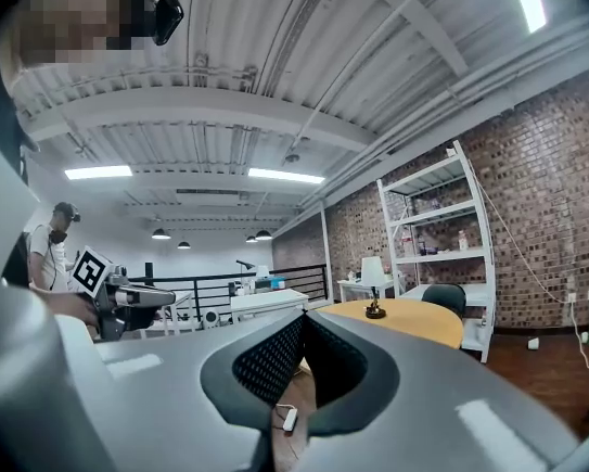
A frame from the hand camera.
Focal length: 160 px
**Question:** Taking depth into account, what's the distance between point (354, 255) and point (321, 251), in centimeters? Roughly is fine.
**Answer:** 124

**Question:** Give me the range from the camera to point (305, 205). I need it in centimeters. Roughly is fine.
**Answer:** 437

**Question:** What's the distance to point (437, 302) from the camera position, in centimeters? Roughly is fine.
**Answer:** 106

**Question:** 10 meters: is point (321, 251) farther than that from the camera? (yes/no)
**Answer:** No

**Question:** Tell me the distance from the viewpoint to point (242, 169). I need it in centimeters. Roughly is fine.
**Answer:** 309

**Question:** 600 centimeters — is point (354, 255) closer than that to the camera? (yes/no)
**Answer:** Yes

